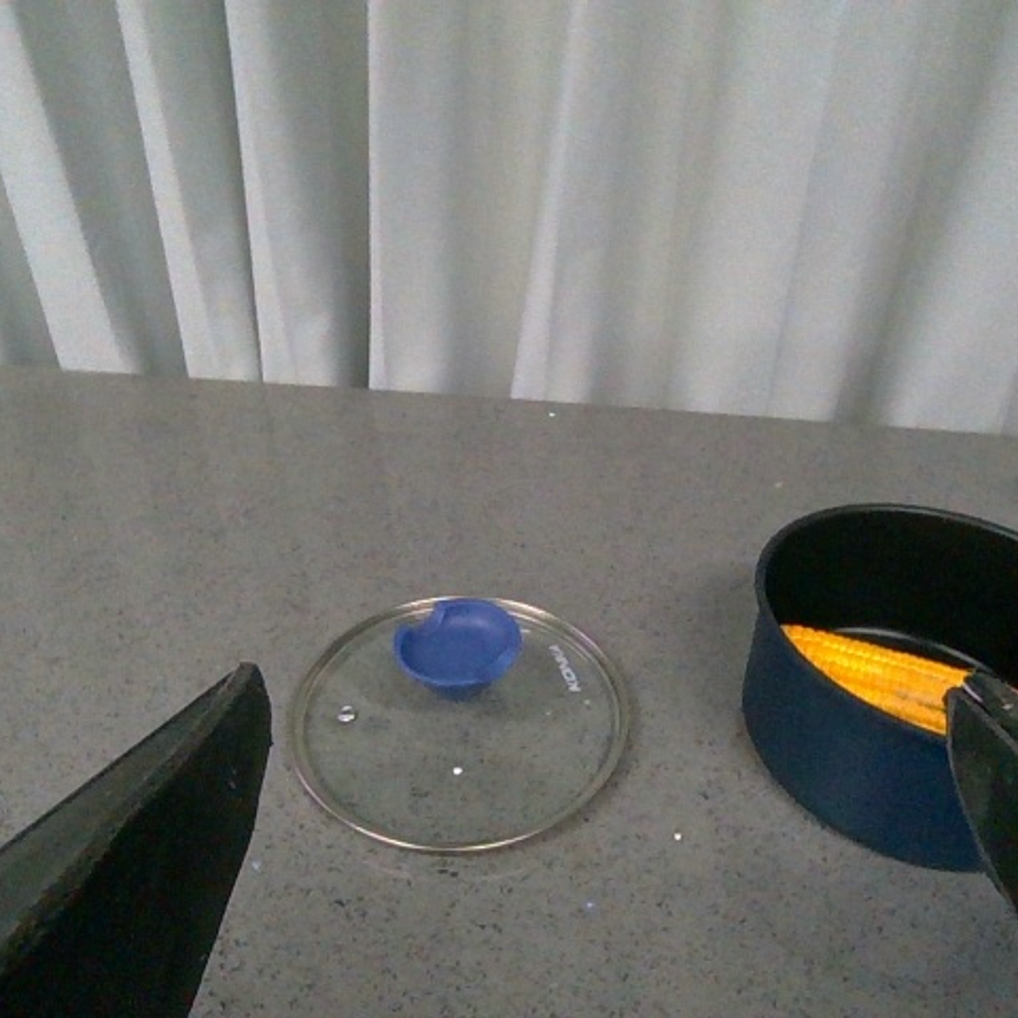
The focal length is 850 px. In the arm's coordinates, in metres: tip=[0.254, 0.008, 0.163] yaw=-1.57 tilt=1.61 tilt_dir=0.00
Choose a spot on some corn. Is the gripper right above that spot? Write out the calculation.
Corn: pixel (902, 683)
Spot straight below the gripper: below the picture
Gap right in the picture ≈ 0.178 m
Gap up in the picture ≈ 0.237 m
Picture right, in the arm's axes = (cos(yaw), sin(yaw)) = (cos(-1.57), sin(-1.57)) = (0.001, -1.000)
Picture up, in the arm's axes = (-sin(yaw), cos(yaw)) = (1.000, 0.001)
Move = gap right × picture right + gap up × picture up = 0.178 × (0.001, -1.000) + 0.237 × (1.000, 0.001) = (0.237, -0.178) m
Goal = tip + move = (0.254, 0.008) + (0.237, -0.178) = (0.491, -0.170) m
Distance to move = √(0.237² + (-0.178)²) = 0.296 m
Lined up (within 0.02 m)? 0.296 ≥ 0.02, so no
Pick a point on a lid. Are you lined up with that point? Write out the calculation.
Lid: pixel (461, 722)
Spot straight below the gripper: below the picture
Gap right in the picture ≈ -0.032 m
Gap up in the picture ≈ 0.248 m
Picture right, in the arm's axes = (cos(yaw), sin(yaw)) = (cos(-1.57), sin(-1.57)) = (0.001, -1.000)
Picture up, in the arm's axes = (-sin(yaw), cos(yaw)) = (1.000, 0.001)
Move = gap right × picture right + gap up × picture up = -0.032 × (0.001, -1.000) + 0.248 × (1.000, 0.001) = (0.248, 0.032) m
Goal = tip + move = (0.254, 0.008) + (0.248, 0.032) = (0.502, 0.040) m
Distance to move = √(0.248² + 0.032²) = 0.250 m
Lined up (within 0.02 m)? 0.250 ≥ 0.02, so no
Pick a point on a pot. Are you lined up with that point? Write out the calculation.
Pot: pixel (940, 584)
Spot straight below the gripper: below the picture
Gap right in the picture ≈ 0.222 m
Gap up in the picture ≈ 0.303 m
Picture right, in the arm's axes = (cos(yaw), sin(yaw)) = (cos(-1.57), sin(-1.57)) = (0.001, -1.000)
Picture up, in the arm's axes = (-sin(yaw), cos(yaw)) = (1.000, 0.001)
Move = gap right × picture right + gap up × picture up = 0.222 × (0.001, -1.000) + 0.303 × (1.000, 0.001) = (0.303, -0.222) m
Goal = tip + move = (0.254, 0.008) + (0.303, -0.222) = (0.557, -0.214) m
Distance to move = √(0.303² + (-0.222)²) = 0.376 m
Lined up (within 0.02 m)? 0.376 ≥ 0.02, so no
